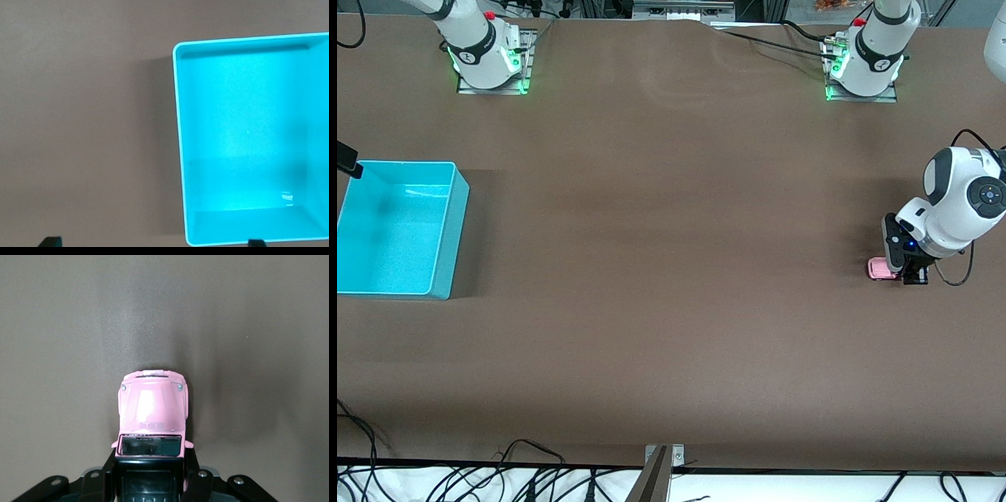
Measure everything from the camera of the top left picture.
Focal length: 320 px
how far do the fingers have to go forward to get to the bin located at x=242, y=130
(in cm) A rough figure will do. 38 centimetres forward.
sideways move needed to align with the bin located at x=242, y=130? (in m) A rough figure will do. From here, 0.12 metres right.
